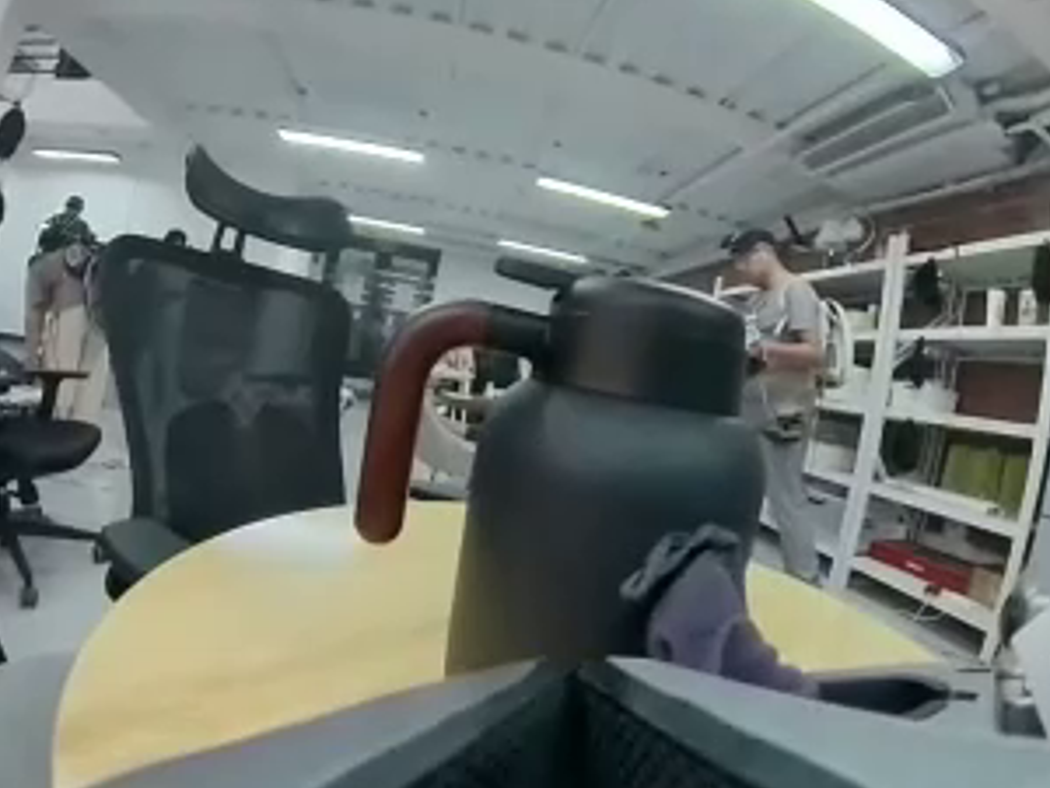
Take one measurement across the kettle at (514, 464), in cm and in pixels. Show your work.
Physical size ≈ 16.3 cm
Endpoints: (362, 478), (756, 443)
Apparent size = sqrt((756 - 362)^2 + (478 - 443)^2) = 396 px
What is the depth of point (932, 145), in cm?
255.3
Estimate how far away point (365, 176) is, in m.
4.698
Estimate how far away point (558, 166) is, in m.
4.663
